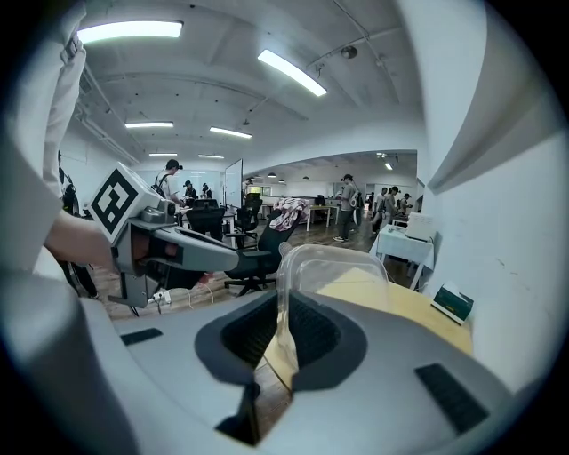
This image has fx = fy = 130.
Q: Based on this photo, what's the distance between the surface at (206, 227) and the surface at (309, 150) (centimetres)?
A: 309.8 centimetres
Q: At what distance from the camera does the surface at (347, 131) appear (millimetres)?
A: 2468 millimetres
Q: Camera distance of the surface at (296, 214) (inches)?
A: 50.8 inches
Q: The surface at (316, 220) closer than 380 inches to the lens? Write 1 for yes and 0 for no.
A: 1
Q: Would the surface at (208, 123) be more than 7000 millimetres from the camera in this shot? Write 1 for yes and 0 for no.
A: 0
